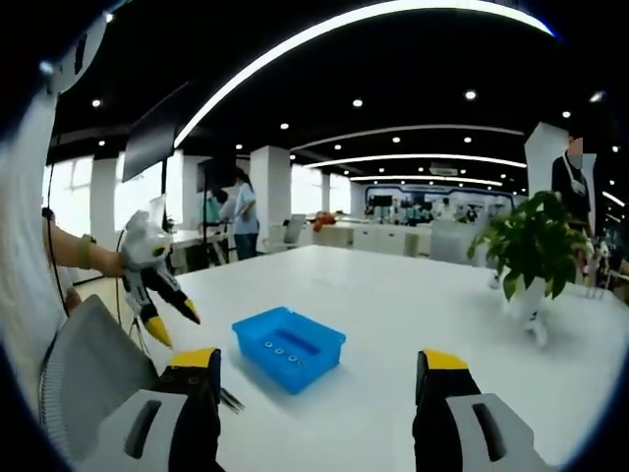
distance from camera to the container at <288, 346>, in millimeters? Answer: Roughly 351 millimeters
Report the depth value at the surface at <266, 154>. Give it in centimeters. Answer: Roughly 365.6 centimeters
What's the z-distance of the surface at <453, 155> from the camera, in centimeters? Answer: Roughly 341.1 centimeters
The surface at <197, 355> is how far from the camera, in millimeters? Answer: Roughly 119 millimeters
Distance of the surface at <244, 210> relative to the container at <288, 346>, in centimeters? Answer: Roughly 203.6 centimeters
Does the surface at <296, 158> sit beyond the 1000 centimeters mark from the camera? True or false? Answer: False
